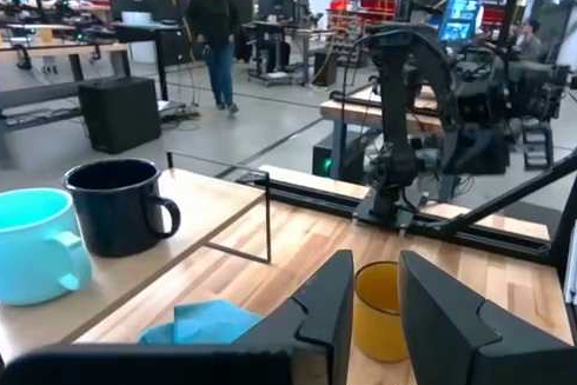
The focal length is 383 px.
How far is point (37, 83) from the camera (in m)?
3.346
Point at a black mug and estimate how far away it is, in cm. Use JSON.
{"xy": [117, 206], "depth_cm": 41.3}
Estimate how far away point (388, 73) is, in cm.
67.5
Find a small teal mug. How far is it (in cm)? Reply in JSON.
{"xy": [20, 244], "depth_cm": 32.7}
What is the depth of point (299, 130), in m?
4.181
